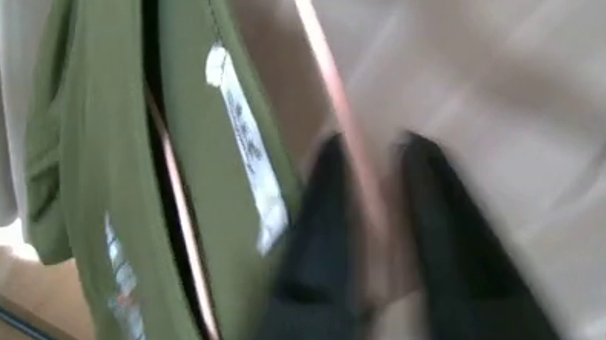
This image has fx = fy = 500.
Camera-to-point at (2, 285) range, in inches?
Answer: Its depth is about 35.7 inches.
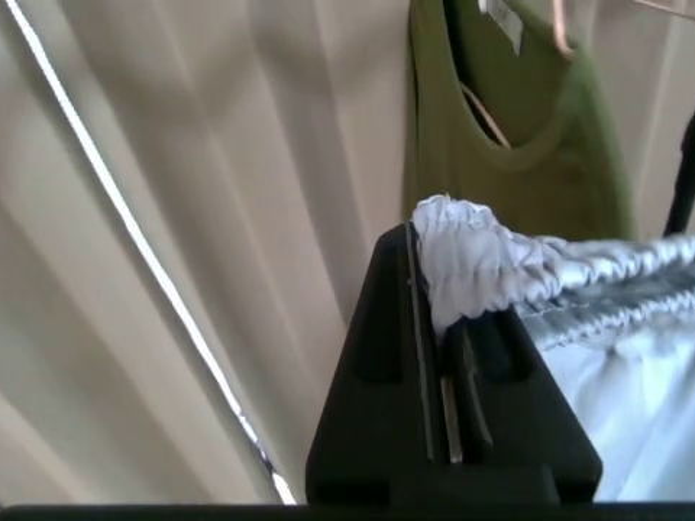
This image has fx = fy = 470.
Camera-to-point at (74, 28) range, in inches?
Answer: Its depth is about 16.4 inches.
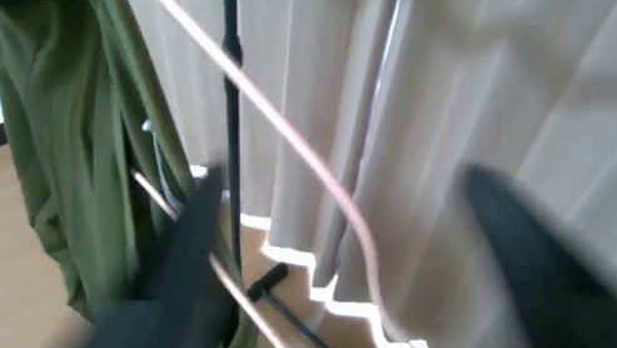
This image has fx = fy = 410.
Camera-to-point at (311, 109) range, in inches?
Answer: Its depth is about 31.2 inches.
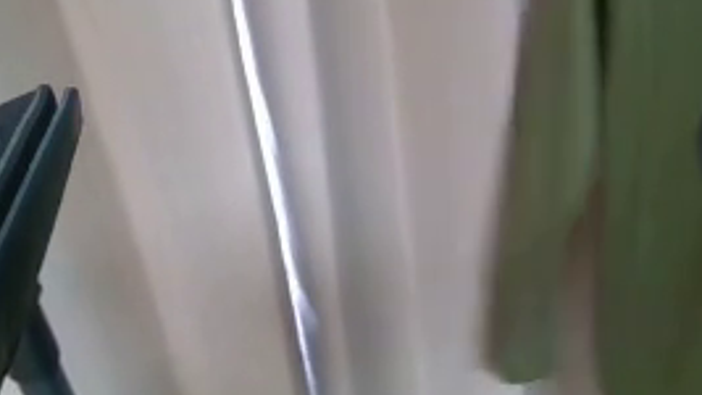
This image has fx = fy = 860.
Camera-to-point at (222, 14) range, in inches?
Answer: Its depth is about 21.9 inches.
